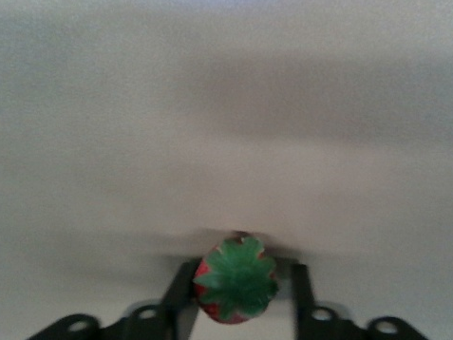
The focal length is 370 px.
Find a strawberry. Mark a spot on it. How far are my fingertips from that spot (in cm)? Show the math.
Where the fingertips would meet: at (246, 285), depth ~ 16.4 cm
Strawberry: at (235, 280), depth ~ 13.2 cm
Forward = object depth - fingertip depth = 13.2 - 16.4 = -3.2 cm
Right of the fingertips ~ -0.2 cm
Down from the fingertips ~ -1.3 cm
Distance = sqrt(forward**2 + right**2 + down**2) = sqrt((-3.2)**2 + (-0.2)**2 + (-1.3)**2) = 3.5 cm
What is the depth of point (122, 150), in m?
0.137
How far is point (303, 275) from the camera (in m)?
0.145
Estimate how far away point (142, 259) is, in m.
0.152
